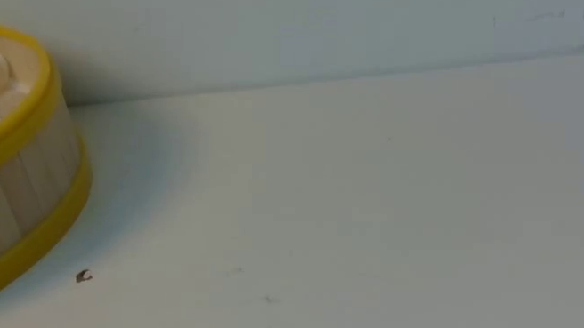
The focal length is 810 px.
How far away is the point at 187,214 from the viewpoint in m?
0.46

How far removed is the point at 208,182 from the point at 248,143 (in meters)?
0.05

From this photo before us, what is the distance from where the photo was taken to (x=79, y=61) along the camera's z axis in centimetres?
59.0

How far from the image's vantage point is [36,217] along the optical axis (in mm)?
441

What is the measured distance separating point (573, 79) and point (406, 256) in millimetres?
217

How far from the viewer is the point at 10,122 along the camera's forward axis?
16.66 inches

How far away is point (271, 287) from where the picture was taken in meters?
0.39

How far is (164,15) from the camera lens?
1.860ft

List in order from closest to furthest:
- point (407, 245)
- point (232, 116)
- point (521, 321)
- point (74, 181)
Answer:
point (521, 321), point (407, 245), point (74, 181), point (232, 116)

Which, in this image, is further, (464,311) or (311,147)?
(311,147)

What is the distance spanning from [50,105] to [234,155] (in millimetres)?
111

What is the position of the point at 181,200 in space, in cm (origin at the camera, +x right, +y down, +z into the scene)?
(-6.3, 2.1, 47.2)

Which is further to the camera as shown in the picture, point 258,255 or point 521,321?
point 258,255

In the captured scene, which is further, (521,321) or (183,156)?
(183,156)

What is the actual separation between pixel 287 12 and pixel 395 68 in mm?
85

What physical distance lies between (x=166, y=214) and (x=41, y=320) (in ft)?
0.30

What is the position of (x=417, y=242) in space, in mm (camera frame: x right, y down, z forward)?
(63, 40, 405)

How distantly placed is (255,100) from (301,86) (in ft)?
0.12

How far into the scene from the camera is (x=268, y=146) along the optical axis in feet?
1.68

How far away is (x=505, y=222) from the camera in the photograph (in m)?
0.41

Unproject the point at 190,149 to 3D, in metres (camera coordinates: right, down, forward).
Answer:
(-0.063, -0.009, 0.524)

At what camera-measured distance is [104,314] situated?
1.293 ft

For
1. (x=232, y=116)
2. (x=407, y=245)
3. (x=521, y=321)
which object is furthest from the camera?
(x=232, y=116)
